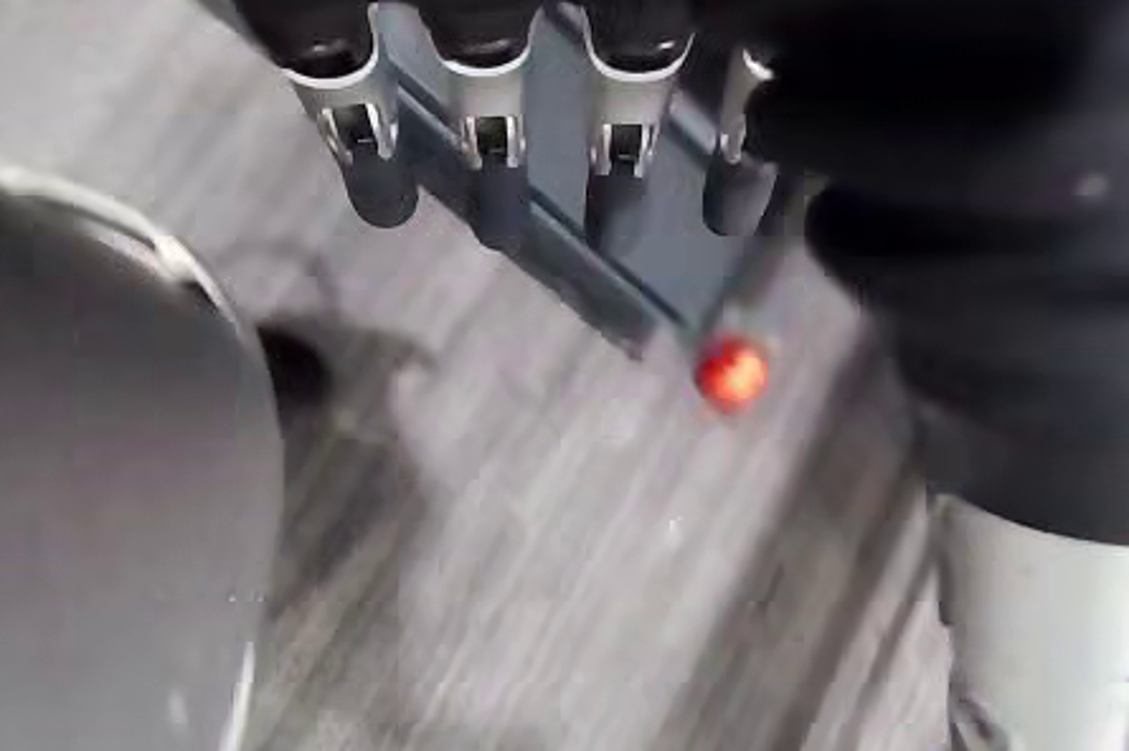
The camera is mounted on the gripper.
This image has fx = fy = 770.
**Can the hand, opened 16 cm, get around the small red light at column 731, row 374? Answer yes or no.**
yes

